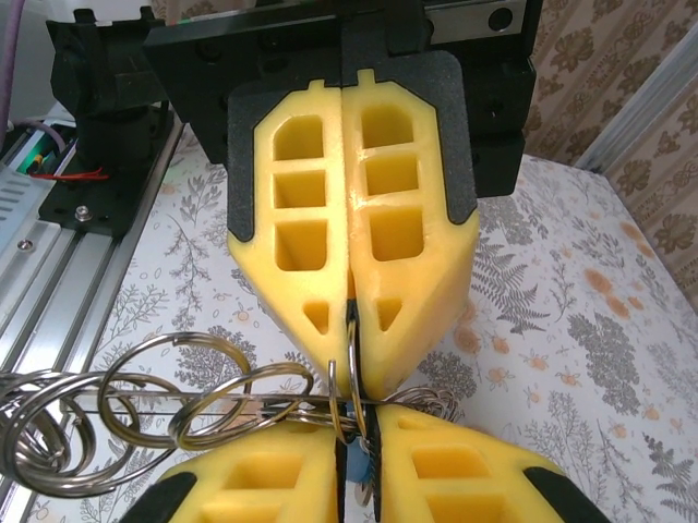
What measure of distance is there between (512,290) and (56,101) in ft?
1.822

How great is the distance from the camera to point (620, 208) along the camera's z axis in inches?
28.09

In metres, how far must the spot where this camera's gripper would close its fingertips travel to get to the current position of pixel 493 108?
0.096

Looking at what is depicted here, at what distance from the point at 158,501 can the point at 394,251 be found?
0.059 metres

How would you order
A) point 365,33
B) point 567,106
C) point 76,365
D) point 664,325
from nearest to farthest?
point 365,33 < point 76,365 < point 664,325 < point 567,106

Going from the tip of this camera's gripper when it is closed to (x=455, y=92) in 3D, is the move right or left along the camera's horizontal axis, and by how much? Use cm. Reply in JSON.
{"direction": "right", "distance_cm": 2.0}

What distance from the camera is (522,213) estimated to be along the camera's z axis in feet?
2.004

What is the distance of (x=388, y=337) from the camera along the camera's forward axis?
3.08 inches

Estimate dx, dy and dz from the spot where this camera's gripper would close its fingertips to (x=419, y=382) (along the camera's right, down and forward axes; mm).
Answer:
(58, 72, 284)

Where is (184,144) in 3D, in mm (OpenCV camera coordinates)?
(-191, -133, 484)

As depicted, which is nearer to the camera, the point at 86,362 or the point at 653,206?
the point at 86,362

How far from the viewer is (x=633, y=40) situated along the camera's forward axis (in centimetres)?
67.5

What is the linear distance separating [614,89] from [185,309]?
0.789 m

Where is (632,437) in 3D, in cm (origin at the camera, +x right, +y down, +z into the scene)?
(27.3, 17.2, 41.0)

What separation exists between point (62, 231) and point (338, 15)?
1.194 ft

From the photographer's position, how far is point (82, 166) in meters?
0.404

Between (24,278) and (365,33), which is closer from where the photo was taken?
(365,33)

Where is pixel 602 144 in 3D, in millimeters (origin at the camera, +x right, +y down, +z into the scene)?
(480, -224, 808)

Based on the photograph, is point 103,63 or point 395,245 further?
point 103,63

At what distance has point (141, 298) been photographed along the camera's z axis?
0.348 meters

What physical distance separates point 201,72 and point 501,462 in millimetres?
111

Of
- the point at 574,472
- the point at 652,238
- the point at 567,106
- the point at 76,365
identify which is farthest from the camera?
the point at 567,106

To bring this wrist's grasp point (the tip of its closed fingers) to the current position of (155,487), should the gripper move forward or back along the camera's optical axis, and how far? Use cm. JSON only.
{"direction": "back", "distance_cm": 3.2}

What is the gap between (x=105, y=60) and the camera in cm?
32.0

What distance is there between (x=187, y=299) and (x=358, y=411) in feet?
1.035

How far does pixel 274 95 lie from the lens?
0.312ft

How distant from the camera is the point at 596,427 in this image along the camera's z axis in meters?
0.404
